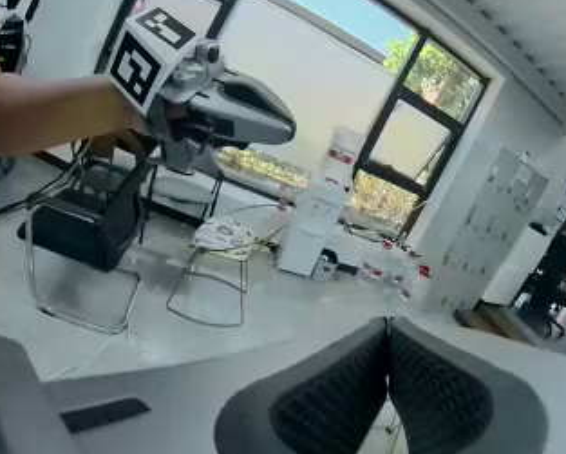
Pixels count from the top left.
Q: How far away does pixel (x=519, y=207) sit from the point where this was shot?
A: about 275.9 cm
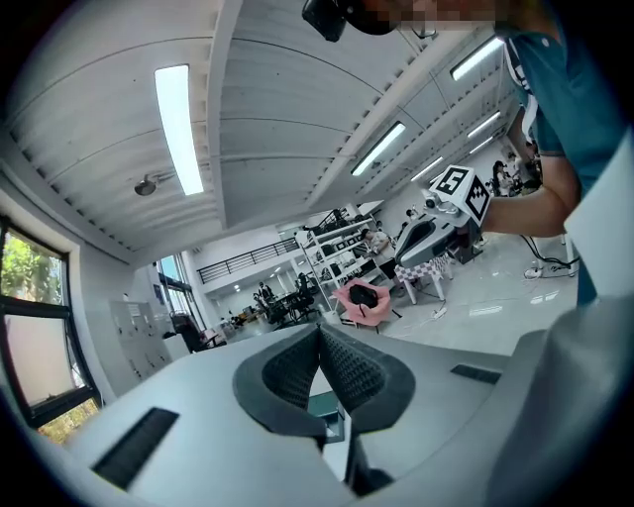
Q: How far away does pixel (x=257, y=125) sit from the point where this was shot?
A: about 171.8 cm
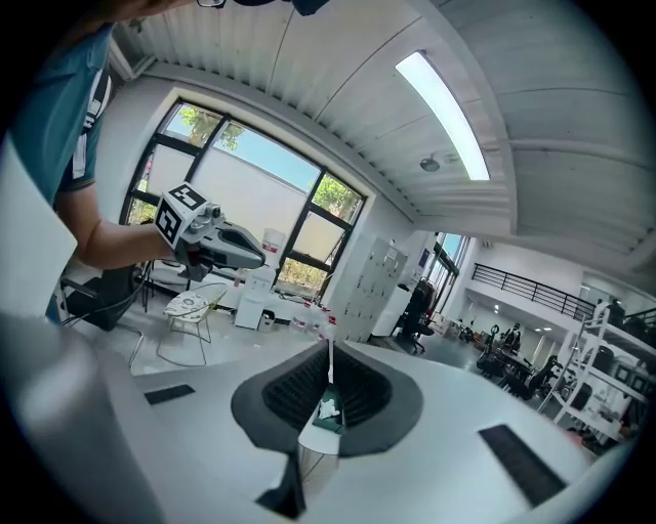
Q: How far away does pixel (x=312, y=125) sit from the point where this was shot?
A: about 229.9 cm
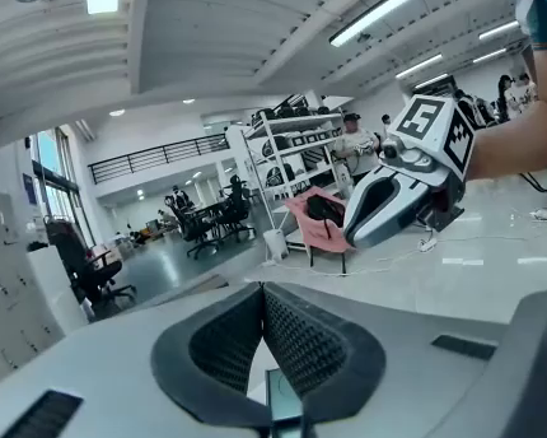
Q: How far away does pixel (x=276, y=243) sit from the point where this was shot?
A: about 396.0 cm
